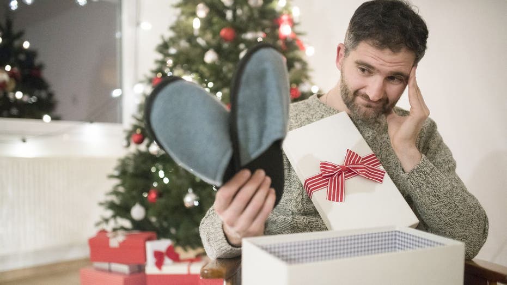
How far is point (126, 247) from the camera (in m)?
2.06
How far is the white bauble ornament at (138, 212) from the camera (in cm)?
214.8
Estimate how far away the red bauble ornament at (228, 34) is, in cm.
203.1
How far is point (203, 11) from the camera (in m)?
2.06
